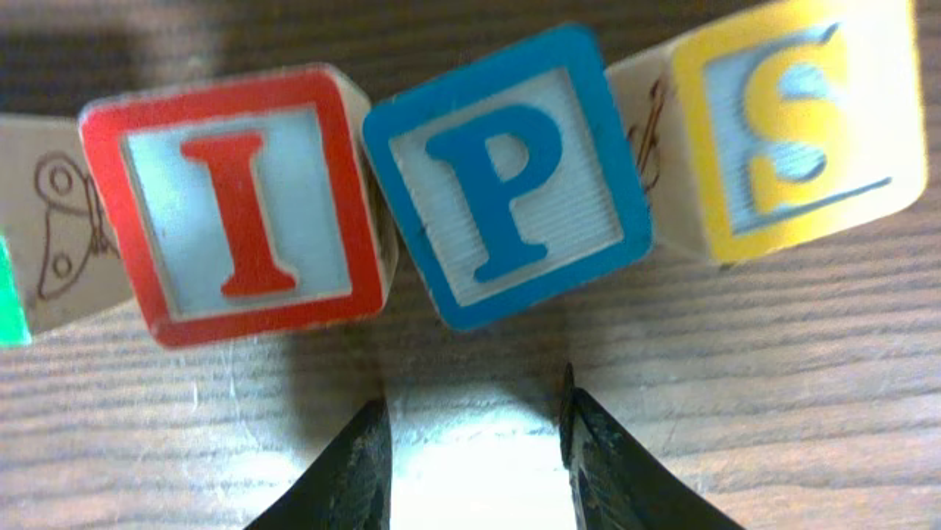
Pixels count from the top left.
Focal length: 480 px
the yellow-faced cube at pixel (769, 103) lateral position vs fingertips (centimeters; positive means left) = -4
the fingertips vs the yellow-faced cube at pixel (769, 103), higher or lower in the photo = lower
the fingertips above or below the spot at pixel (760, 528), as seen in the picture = above
